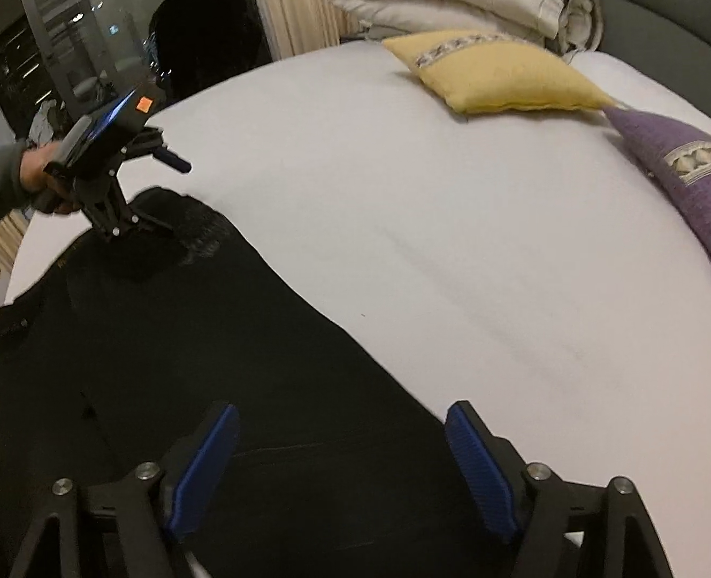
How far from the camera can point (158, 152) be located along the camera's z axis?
275mm

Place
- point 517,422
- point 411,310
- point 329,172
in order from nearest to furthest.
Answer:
point 517,422
point 411,310
point 329,172

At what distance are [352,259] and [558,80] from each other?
0.516 metres

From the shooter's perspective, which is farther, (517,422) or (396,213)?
(396,213)

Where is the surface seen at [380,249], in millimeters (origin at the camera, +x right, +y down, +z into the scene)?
(24, -37, 308)

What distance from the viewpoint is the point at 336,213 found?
13.65 inches

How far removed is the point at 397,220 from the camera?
331mm

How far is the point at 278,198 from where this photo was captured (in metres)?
0.374

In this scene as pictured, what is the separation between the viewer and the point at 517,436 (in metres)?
0.187

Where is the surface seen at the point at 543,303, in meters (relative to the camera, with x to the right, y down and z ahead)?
(0.163, 0.010, 0.252)

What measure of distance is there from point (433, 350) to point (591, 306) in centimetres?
16.1

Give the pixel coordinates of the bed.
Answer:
[446, 223]

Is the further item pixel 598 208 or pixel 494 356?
pixel 598 208

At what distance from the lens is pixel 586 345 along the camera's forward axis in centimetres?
22.0

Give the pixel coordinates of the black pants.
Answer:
(212,373)

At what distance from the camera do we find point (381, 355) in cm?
24.0

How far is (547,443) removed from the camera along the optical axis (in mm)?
179

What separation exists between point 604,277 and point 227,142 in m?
0.572

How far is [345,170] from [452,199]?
140mm
